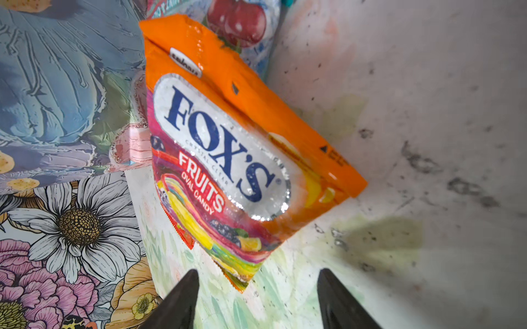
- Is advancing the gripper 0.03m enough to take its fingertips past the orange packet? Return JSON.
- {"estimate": true}
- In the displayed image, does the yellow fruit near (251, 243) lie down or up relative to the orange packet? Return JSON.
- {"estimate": "down"}
